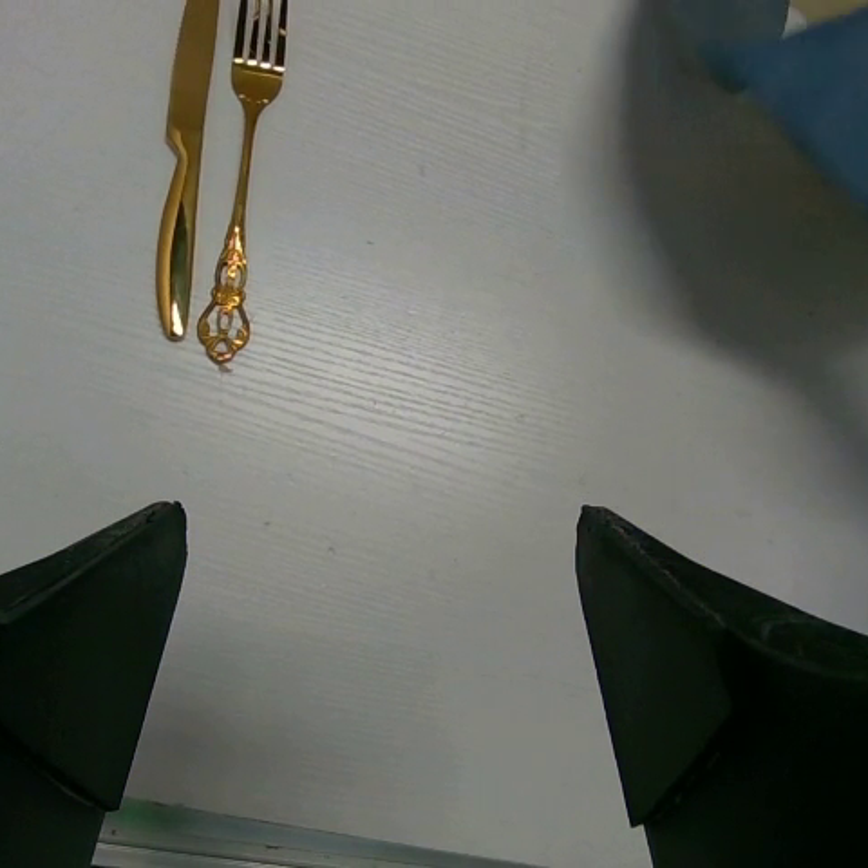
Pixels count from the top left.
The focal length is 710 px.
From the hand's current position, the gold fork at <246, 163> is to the left.
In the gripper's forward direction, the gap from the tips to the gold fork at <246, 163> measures 26.0 cm.
